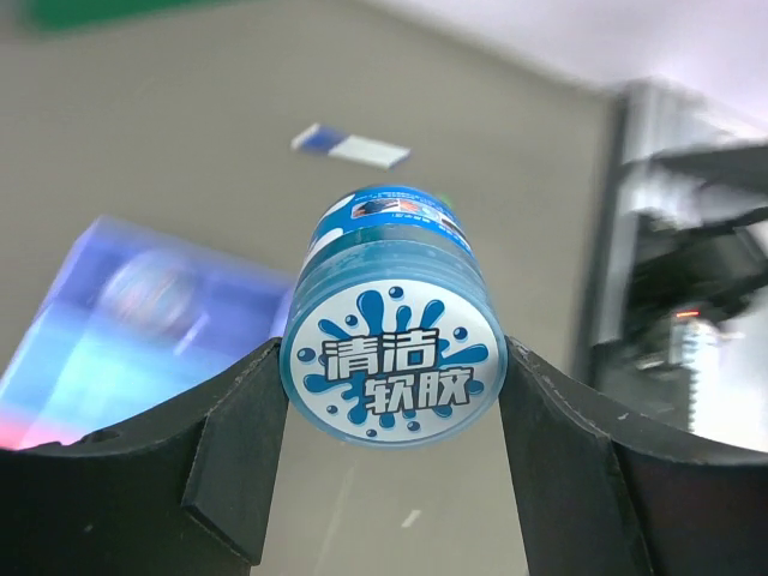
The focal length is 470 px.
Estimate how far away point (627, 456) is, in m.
0.06
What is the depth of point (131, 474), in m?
0.06
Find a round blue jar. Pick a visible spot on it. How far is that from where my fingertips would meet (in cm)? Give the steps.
Where the fingertips would meet: at (393, 349), depth ≈ 14.9 cm
Round blue jar: at (393, 353), depth ≈ 12.6 cm
Ahead = object depth - fingertip depth = 12.6 - 14.9 = -2.3 cm
Right of the fingertips ≈ 0.0 cm
Down from the fingertips ≈ -0.2 cm
Total distance = sqrt(ahead^2 + right^2 + down^2) = sqrt((-2.3)^2 + 0.0^2 + (-0.2)^2) = 2.3 cm
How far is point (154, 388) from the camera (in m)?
0.40
